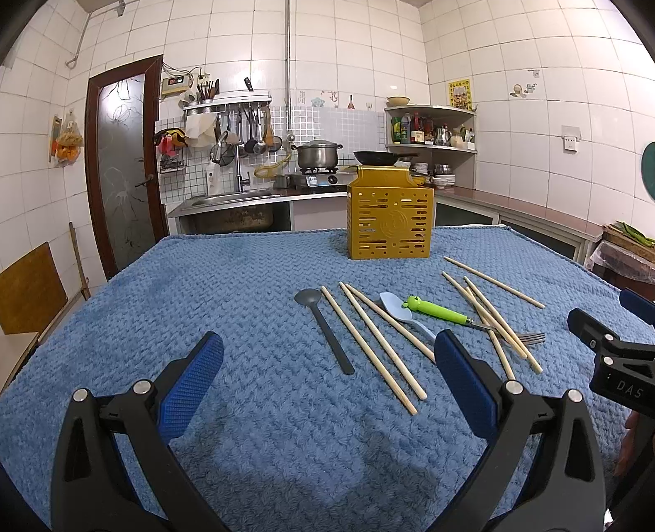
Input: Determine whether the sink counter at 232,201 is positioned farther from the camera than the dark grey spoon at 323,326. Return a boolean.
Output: True
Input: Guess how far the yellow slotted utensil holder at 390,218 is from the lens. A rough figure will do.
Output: Roughly 44 cm
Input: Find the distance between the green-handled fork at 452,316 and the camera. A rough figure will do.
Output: Roughly 27 cm
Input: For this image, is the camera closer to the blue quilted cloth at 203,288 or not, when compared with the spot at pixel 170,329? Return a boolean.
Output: False
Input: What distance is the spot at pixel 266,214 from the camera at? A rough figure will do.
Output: Roughly 132 cm
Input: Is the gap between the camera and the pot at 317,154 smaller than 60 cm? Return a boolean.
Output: False
